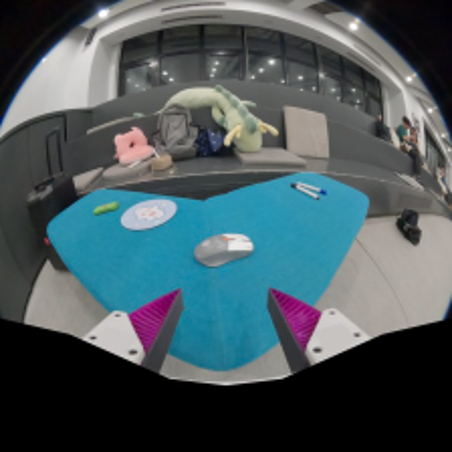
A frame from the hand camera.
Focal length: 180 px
More than 80 millimetres wide: is that true of the grey computer mouse? Yes or no? No
distance from camera to the grey computer mouse (millimetres)? Answer in a sentence. It's about 356 millimetres away.
Compute the real length of the grey computer mouse. [millimetres] Answer in a sentence. I'd guess 123 millimetres.
